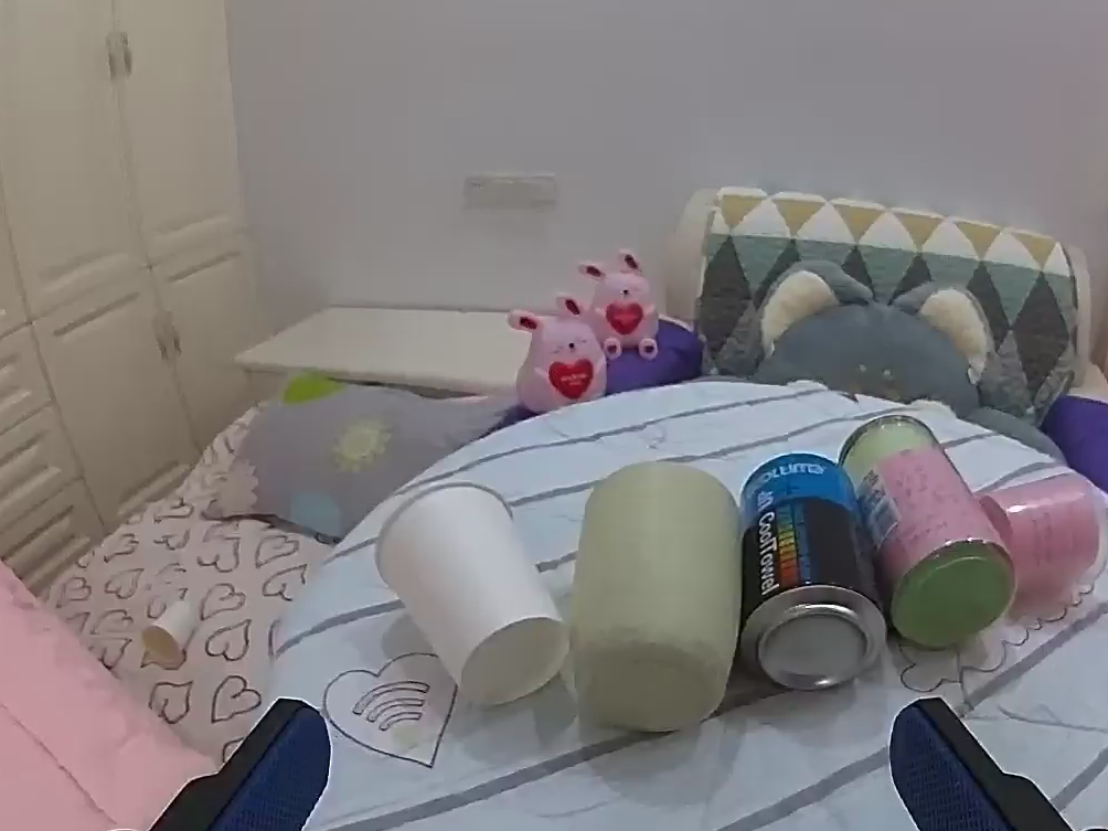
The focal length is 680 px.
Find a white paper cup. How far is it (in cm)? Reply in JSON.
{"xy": [451, 556], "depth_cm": 28.7}
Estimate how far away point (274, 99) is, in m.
1.475
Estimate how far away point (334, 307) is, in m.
1.771
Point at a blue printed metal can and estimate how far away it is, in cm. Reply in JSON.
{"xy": [813, 621], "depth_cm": 26.7}
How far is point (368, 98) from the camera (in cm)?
138.7
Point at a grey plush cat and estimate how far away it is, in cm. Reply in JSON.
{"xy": [917, 348], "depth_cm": 90.3}
